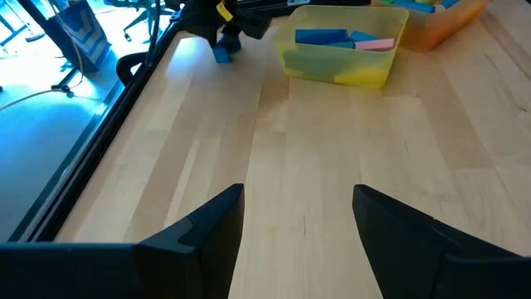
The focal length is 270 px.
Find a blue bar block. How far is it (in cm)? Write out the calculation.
Position in the image: (312, 36)
Endpoints: (295, 36), (348, 36)
Span in the image = 348 - 295 = 53 px
Physical span ~ 8.5 cm
Depth = focal length * physical span / span in the image = 270 * 8.5 / 53 = 43.3 cm
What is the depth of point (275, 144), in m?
0.367
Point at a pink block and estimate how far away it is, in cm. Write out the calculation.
Position in the image: (378, 45)
Endpoints: (355, 47), (393, 43)
Span in the image = sqrt((393 - 355)**2 + (47 - 43)**2) = 38 px
Physical span ~ 5.4 cm
Depth = focal length * physical span / span in the image = 270 * 5.4 / 38 = 38.4 cm
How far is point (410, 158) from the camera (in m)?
0.315
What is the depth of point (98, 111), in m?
2.099
